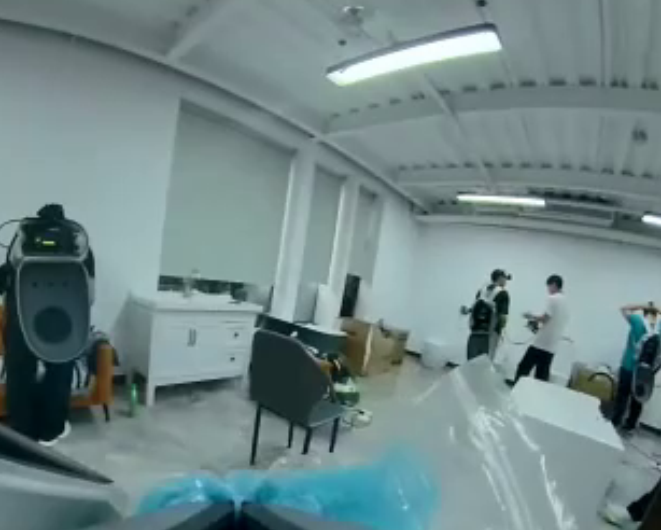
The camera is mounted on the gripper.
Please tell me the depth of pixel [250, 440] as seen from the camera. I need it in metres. That's 1.823 m.
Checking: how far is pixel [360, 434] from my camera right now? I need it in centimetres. Pixel [360, 434] sits about 228.9 cm away.
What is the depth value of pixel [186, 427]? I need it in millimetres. That's 1772 mm.
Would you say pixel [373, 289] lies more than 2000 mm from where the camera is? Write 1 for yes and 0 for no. 1
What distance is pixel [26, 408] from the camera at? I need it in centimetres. About 105.7 cm.
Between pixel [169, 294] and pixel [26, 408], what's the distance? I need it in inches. My estimate is 62.0 in.
